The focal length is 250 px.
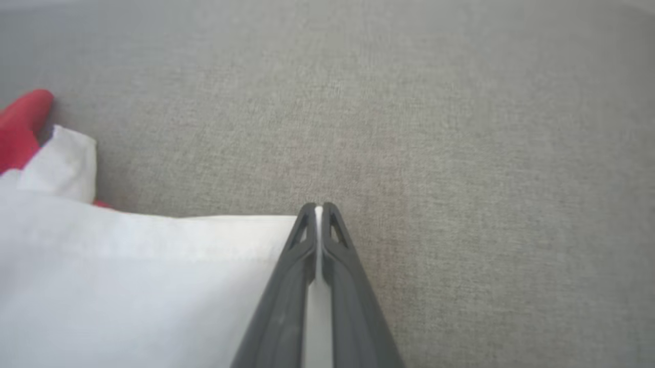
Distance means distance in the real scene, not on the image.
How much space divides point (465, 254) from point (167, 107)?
182 millimetres

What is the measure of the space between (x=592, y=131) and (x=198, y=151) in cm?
22.0

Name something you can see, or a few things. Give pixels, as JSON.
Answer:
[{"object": "white panel", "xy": [128, 280]}]

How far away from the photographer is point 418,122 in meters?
0.14

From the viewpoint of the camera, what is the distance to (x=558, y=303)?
0.322 ft

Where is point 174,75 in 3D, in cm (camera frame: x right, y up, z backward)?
(-10.2, 7.2, -16.7)

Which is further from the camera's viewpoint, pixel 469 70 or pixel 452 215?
pixel 469 70

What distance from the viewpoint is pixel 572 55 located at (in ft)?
0.54

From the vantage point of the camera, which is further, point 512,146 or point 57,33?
point 57,33

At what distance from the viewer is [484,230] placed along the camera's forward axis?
0.11m

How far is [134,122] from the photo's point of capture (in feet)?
0.49

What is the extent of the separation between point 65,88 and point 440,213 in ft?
0.85

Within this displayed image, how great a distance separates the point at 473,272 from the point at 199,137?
0.15 m

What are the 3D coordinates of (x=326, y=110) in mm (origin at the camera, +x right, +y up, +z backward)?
(0, 42, -145)

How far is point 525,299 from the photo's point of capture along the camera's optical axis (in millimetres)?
99

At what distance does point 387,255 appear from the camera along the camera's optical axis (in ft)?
0.36

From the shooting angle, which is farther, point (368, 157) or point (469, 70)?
point (469, 70)

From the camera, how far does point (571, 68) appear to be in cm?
15.7
